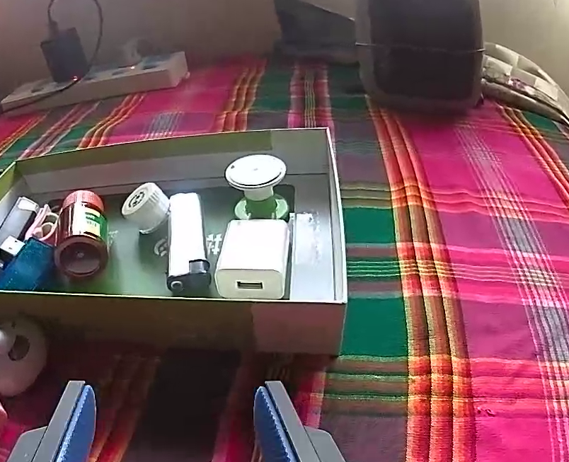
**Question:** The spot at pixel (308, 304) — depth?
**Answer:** 6.6 in

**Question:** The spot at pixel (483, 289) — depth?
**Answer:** 8.5 in

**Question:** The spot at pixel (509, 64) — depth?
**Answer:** 17.4 in

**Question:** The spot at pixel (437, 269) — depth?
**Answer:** 8.9 in

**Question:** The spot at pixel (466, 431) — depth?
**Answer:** 6.1 in

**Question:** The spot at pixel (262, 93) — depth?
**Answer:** 17.3 in

